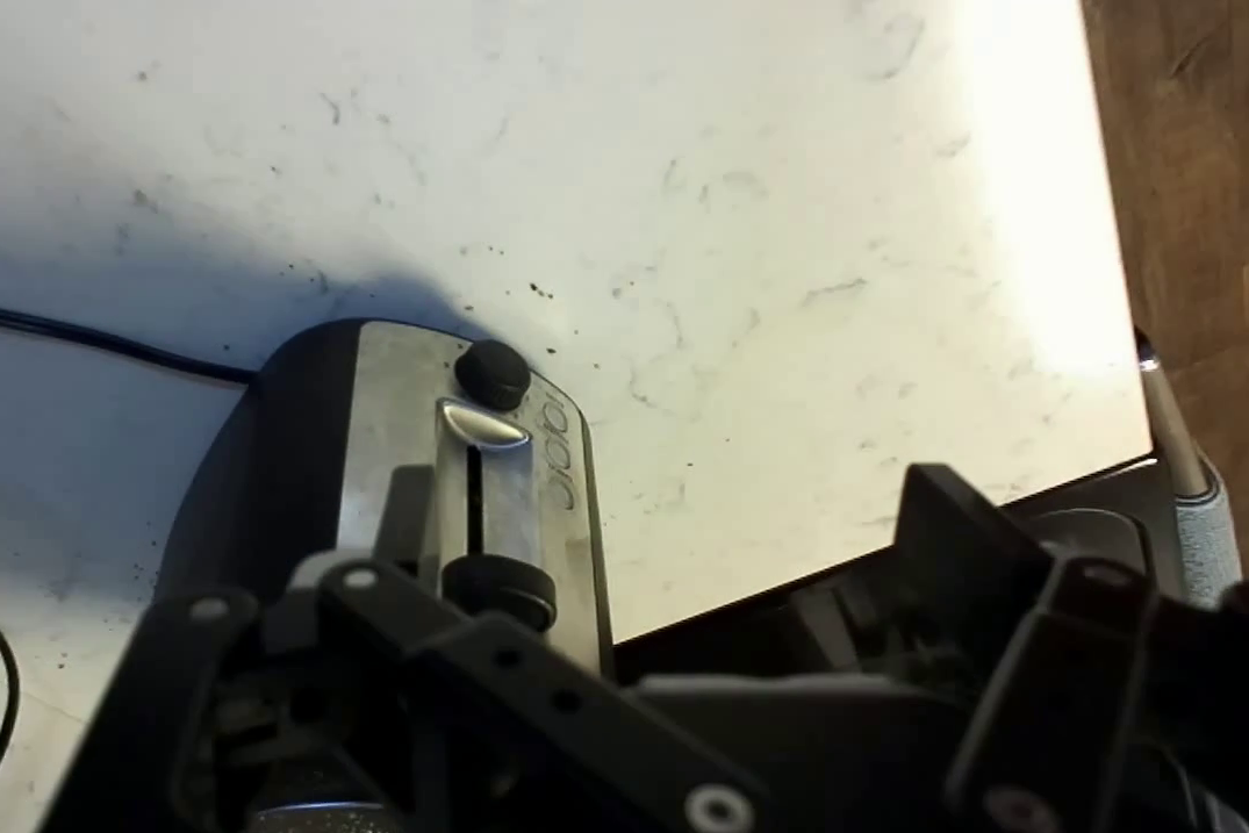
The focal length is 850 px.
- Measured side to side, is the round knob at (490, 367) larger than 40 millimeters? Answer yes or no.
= No
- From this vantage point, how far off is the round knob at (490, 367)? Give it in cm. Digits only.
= 31.6
